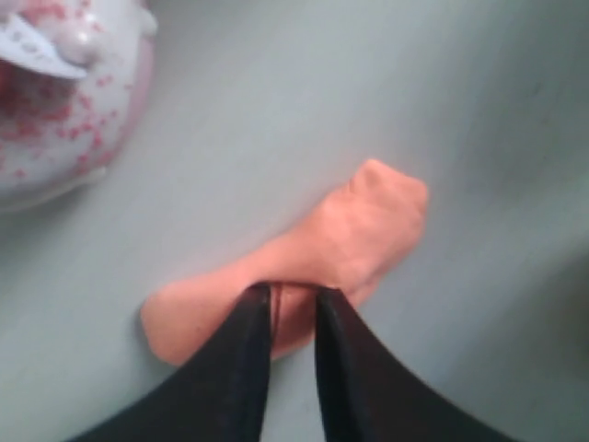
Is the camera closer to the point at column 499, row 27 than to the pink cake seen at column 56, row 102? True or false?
false
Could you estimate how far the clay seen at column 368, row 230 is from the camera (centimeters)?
12.4 centimeters
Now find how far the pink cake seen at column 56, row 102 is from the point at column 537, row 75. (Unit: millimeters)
122 millimeters
